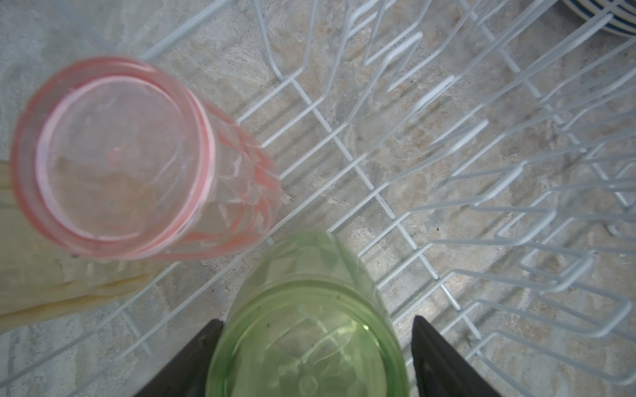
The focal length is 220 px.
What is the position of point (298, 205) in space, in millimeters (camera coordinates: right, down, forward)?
(-12, 2, 186)

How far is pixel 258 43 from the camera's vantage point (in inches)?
7.65

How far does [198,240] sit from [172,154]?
0.100 ft

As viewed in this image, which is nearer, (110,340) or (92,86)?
(92,86)

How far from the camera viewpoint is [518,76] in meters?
0.196

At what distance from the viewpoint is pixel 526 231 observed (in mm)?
188

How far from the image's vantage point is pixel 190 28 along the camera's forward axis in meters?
0.194

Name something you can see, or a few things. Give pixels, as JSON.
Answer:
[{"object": "green tumbler", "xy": [310, 275]}]

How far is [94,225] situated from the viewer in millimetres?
73

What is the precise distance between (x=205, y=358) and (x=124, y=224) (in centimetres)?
5.1

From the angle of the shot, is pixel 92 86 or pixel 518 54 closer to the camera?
pixel 92 86

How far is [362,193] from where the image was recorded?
0.188 metres

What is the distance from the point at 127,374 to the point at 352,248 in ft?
0.664

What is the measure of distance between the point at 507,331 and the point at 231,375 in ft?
0.734

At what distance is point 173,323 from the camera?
0.180 metres

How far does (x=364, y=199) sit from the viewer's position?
0.616 ft

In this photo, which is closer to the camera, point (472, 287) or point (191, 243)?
point (191, 243)

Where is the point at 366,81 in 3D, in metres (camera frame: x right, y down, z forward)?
(0.047, -0.099, 0.194)
